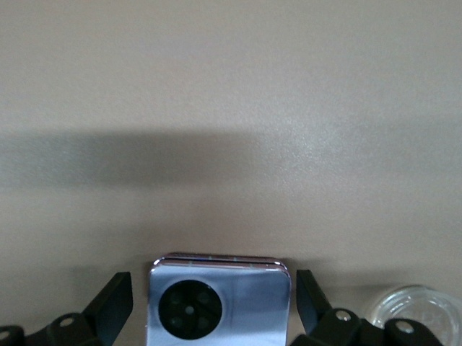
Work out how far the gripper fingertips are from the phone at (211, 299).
about 19 millimeters

